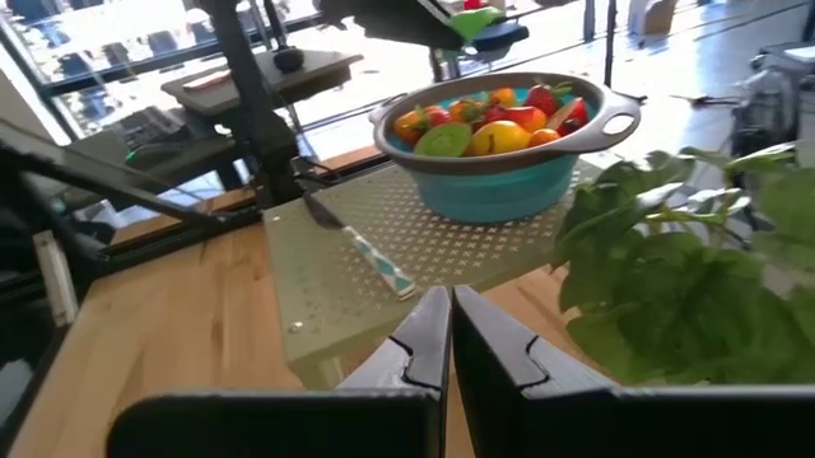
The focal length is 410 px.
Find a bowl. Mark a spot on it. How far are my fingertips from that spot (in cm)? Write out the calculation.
Where the fingertips would meet: at (455, 299), depth ≈ 10.9 cm
Bowl: at (497, 188), depth ≈ 30.3 cm
Ahead = object depth − fingertip depth = 30.3 − 10.9 = 19.4 cm
Right of the fingertips ≈ 4.9 cm
Down from the fingertips ≈ -4.8 cm
Straight-line distance = √(ahead² + right² + down²) = √(19.4² + 4.9² + (-4.8)²) = 20.6 cm
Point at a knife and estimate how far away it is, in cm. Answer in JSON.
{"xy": [400, 281], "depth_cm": 30.0}
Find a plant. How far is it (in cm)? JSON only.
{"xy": [685, 322], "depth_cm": 20.8}
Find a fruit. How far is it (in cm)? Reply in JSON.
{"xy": [446, 140], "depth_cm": 31.8}
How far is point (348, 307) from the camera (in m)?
0.299
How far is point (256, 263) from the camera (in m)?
0.646
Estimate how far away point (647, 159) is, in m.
0.263
